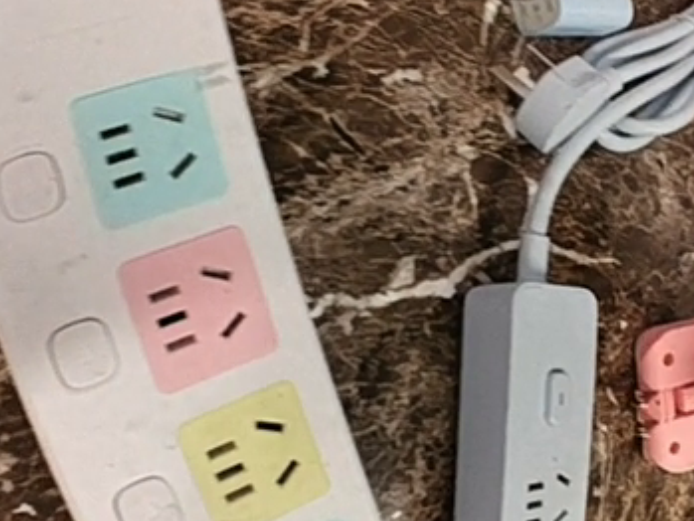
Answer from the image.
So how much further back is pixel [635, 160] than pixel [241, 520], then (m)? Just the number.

0.112

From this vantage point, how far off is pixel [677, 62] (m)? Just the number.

0.264

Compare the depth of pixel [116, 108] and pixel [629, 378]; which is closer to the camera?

pixel [116, 108]

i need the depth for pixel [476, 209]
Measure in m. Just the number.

0.242

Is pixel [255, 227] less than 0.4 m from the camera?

yes

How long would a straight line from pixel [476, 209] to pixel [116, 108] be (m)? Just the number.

0.133

